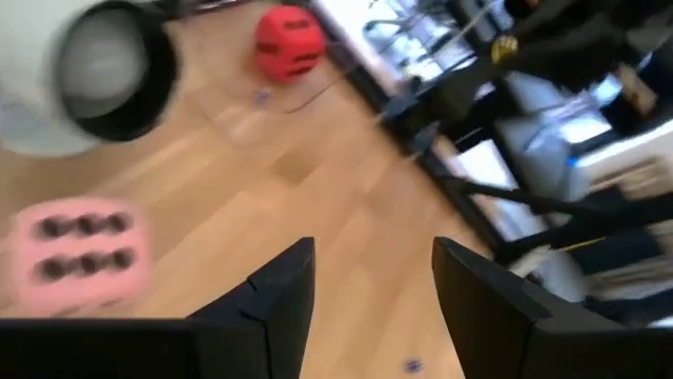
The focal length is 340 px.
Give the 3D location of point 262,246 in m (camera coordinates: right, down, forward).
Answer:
(-0.098, 0.067, 0.430)

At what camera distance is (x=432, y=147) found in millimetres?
758

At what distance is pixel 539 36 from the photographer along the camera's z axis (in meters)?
0.34

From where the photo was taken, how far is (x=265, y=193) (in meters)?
0.47

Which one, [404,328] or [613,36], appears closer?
[613,36]

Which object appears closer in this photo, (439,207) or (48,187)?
(48,187)

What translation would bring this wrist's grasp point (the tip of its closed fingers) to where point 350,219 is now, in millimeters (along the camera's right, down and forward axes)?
(8, 22, 443)

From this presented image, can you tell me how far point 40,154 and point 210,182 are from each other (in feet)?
0.53

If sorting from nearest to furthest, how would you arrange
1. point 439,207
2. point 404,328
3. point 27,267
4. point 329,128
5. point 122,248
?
point 27,267 → point 122,248 → point 404,328 → point 329,128 → point 439,207

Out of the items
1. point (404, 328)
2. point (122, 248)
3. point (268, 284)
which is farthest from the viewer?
point (404, 328)

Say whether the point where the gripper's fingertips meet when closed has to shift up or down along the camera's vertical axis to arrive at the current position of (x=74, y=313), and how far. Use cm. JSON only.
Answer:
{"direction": "down", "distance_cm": 8.2}

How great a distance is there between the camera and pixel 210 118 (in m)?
0.46

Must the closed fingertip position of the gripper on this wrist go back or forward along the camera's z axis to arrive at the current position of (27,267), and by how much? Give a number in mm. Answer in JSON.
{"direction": "forward", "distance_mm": 141}

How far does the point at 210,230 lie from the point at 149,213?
0.07 metres

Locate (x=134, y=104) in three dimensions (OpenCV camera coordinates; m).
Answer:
(-0.186, -0.080, 0.305)

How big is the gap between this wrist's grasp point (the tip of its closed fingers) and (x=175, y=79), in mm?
285

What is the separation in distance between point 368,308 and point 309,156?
253mm

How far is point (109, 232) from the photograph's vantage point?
0.29m

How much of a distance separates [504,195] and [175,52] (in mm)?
622

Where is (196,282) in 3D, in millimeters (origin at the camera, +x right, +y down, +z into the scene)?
(-153, 94, 361)

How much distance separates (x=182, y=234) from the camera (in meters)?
0.37

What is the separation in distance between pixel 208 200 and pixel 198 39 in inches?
10.43

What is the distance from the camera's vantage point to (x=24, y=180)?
0.997 ft

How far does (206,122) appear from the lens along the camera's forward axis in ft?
1.50

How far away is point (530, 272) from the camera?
0.72 metres

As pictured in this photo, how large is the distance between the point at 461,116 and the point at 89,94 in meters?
0.56

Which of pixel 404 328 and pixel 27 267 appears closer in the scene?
pixel 27 267
